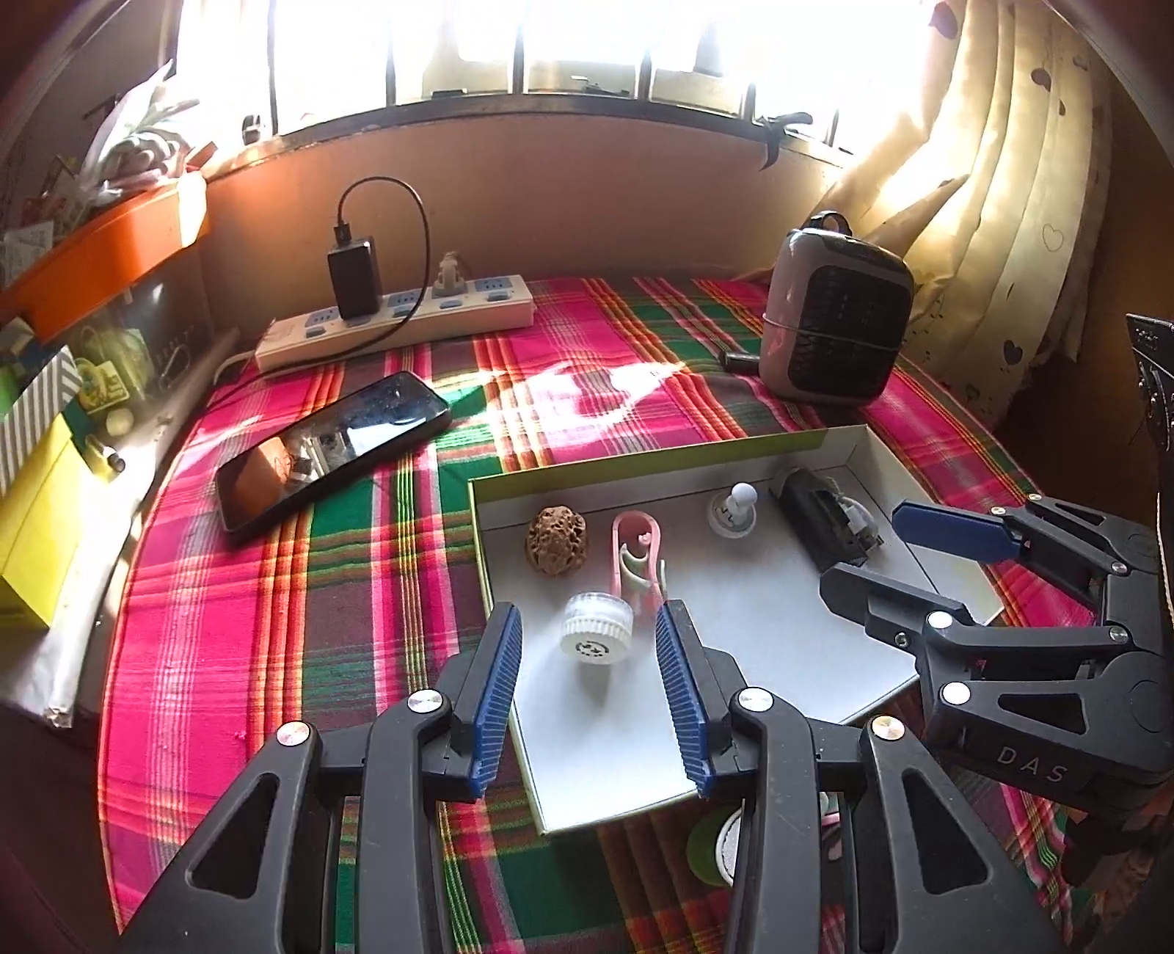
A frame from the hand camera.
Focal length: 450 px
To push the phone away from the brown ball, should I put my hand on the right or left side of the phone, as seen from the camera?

right

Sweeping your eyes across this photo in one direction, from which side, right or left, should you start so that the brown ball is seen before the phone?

right

